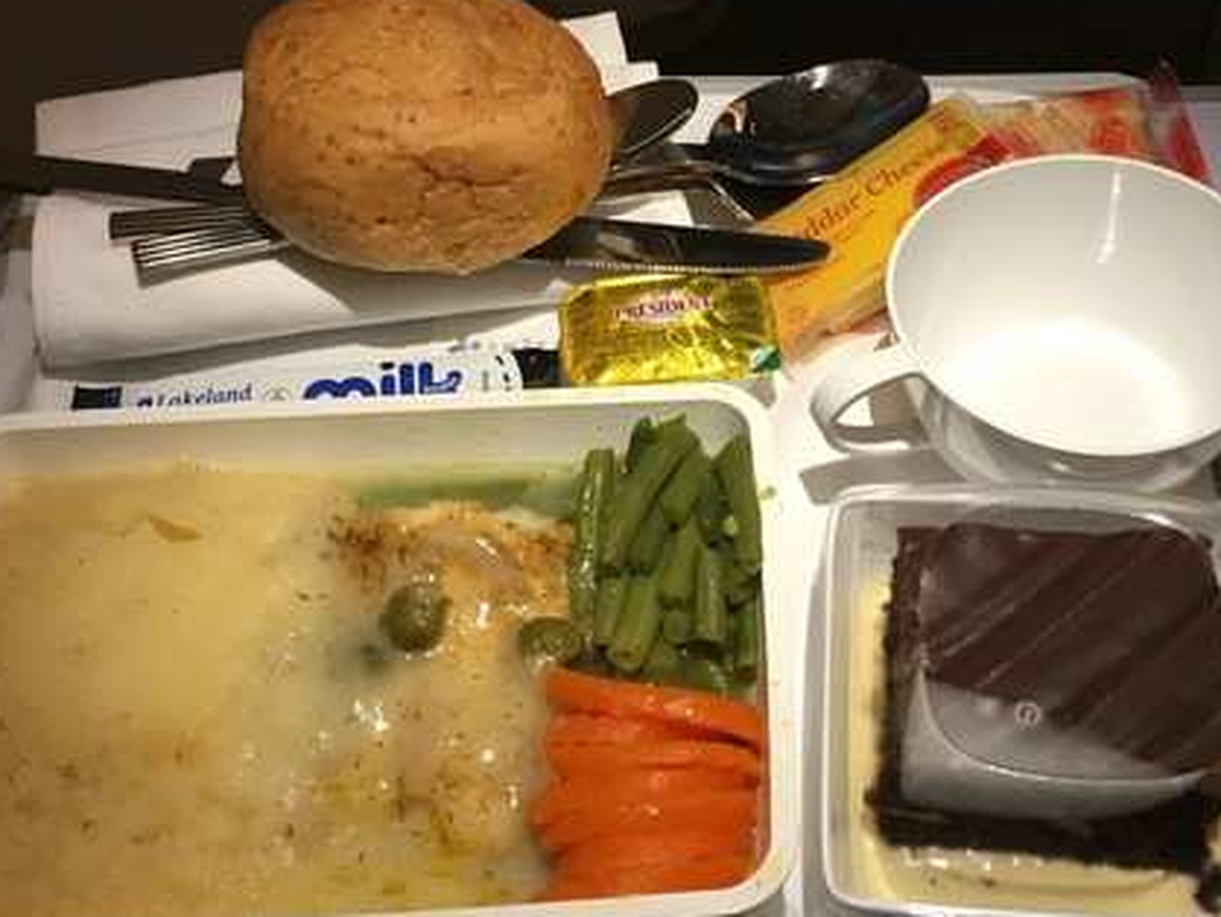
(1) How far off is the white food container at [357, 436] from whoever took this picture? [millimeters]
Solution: 485
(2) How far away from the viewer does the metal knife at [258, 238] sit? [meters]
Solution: 0.512
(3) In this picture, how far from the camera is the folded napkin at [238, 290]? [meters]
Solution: 0.507
